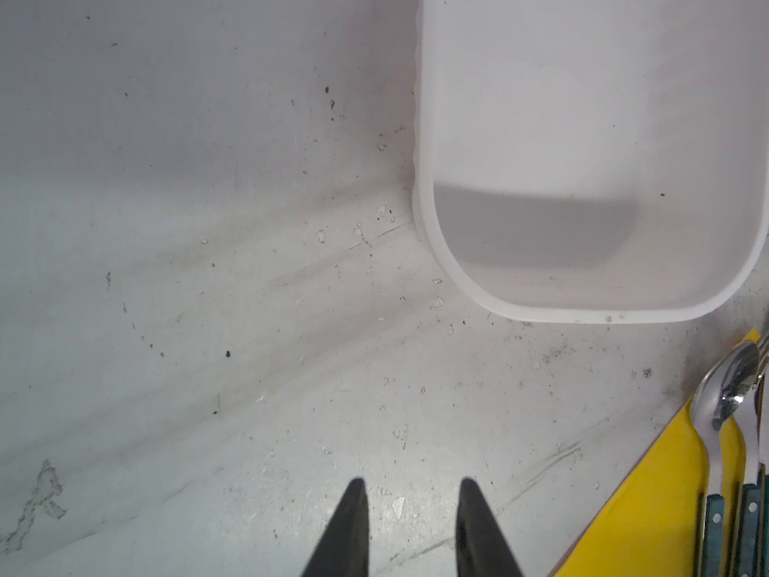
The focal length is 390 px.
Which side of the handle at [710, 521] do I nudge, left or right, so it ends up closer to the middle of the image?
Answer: right
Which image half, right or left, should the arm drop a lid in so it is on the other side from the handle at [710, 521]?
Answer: left
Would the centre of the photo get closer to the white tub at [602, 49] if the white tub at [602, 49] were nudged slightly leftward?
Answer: yes
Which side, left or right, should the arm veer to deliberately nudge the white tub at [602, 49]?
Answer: right
